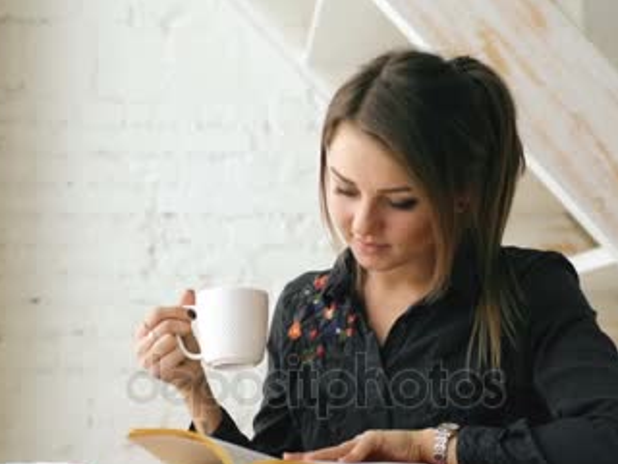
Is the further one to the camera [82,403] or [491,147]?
[82,403]

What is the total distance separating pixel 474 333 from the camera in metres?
1.40

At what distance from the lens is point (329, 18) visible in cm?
209

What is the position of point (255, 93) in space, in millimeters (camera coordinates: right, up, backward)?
(-127, 330, -2369)

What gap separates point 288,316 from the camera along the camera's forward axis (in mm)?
1602

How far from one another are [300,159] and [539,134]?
0.73 m

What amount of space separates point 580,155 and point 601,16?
3.02ft

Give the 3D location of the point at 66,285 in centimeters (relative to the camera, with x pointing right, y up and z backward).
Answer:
(-57, -12, -229)

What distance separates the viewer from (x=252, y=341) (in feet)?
3.80

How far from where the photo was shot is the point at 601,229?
177 centimetres

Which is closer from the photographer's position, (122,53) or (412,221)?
(412,221)

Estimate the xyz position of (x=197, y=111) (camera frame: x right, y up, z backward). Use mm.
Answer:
(-264, 287, -2350)

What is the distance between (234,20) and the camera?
2.38 meters

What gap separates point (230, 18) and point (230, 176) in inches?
15.1

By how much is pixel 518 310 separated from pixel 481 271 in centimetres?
9

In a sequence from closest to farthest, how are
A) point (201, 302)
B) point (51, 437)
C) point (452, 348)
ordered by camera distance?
point (201, 302) < point (452, 348) < point (51, 437)

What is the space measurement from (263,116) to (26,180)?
0.58 meters

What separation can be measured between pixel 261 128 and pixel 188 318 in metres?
1.15

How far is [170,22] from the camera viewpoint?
7.79 ft

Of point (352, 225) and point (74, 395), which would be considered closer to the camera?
point (352, 225)

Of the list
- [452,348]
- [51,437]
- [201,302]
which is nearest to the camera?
[201,302]

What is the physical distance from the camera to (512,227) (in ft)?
7.60

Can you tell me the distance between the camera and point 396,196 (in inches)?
52.3
